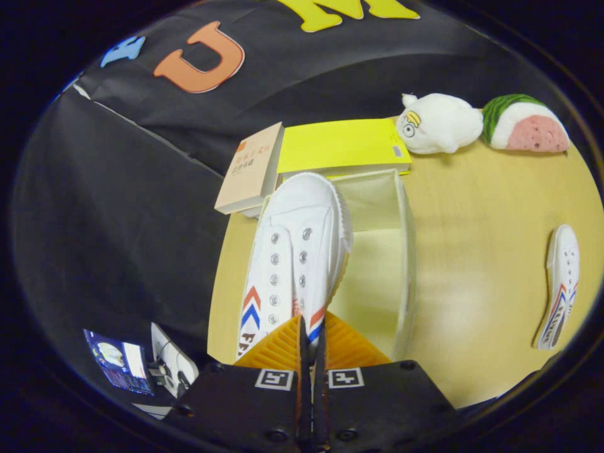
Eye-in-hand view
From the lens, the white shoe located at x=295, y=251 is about 14.4 centimetres away.
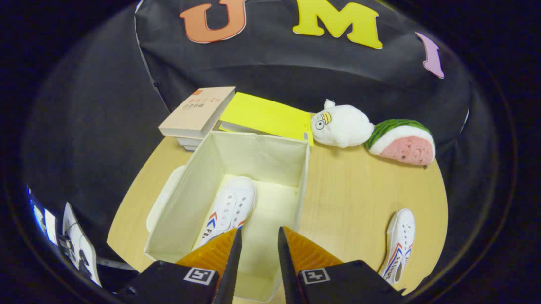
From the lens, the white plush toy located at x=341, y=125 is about 40.4 centimetres away.
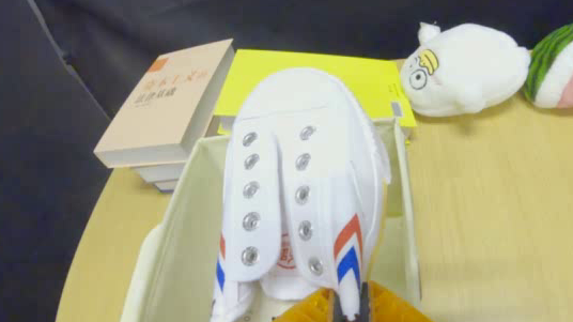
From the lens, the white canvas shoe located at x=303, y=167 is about 15.9 centimetres away.
